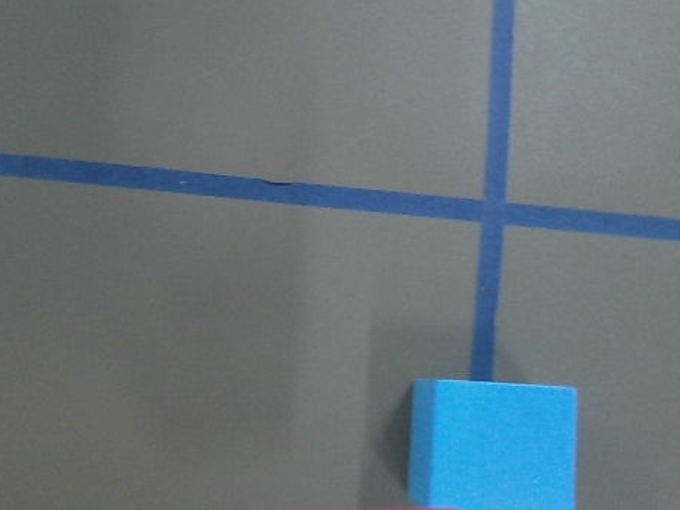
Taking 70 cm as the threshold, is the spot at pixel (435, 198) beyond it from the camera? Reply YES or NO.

NO

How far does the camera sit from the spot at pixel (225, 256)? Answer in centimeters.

approximately 27.7 cm

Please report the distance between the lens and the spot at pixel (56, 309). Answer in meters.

approximately 0.269 m

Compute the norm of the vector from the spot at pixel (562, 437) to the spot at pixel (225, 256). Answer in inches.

approximately 5.7 in

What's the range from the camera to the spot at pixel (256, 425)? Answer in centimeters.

approximately 26.5 cm

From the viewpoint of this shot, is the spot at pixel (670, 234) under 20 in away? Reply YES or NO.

YES

